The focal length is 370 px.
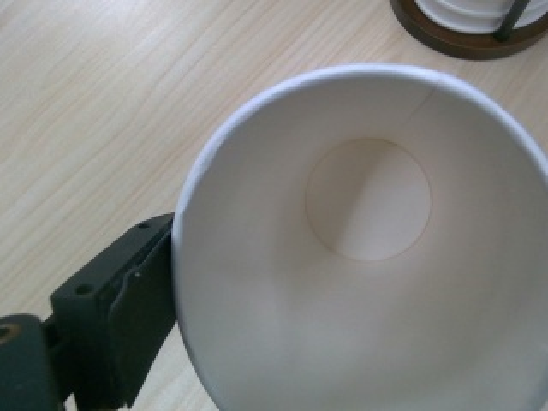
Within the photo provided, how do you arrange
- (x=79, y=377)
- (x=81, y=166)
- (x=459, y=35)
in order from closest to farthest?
1. (x=79, y=377)
2. (x=459, y=35)
3. (x=81, y=166)

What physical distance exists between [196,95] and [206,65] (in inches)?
0.83

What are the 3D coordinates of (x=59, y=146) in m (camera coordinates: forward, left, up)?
(0.234, 0.128, 0.035)

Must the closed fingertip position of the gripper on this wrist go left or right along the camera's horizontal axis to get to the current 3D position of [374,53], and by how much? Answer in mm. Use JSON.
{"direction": "right", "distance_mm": 42}

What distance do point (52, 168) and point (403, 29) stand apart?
22.9 centimetres

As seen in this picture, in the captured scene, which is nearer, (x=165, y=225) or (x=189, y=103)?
(x=165, y=225)

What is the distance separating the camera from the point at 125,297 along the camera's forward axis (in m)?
0.067

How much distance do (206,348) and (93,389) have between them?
0.025 meters

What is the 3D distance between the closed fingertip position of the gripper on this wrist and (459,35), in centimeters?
16.7

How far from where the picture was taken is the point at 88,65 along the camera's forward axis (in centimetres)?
24.8

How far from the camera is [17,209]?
0.742 feet

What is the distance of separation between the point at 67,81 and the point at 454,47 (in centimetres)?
23.9

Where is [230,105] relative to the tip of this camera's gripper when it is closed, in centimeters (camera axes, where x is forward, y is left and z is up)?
(11.6, 4.6, 6.8)

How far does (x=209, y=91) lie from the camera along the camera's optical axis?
0.761 ft

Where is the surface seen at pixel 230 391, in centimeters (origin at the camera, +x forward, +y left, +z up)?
(8.4, 1.0, -4.1)

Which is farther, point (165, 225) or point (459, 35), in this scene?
point (459, 35)

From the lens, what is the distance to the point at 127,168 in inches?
8.85

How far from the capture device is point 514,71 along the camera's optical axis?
20.8 centimetres

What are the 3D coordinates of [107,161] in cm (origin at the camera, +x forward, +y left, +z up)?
(22.8, 9.7, 2.6)

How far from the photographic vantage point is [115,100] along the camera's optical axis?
238 millimetres

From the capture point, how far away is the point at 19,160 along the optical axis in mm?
235

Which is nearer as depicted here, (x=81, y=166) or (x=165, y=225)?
(x=165, y=225)

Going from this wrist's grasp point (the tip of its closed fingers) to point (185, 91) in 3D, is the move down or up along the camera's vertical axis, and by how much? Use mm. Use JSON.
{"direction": "up", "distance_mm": 78}

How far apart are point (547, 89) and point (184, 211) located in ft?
0.746

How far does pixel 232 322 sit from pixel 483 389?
0.196ft

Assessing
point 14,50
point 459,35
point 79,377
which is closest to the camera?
point 79,377

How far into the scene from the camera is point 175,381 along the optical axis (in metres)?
0.190
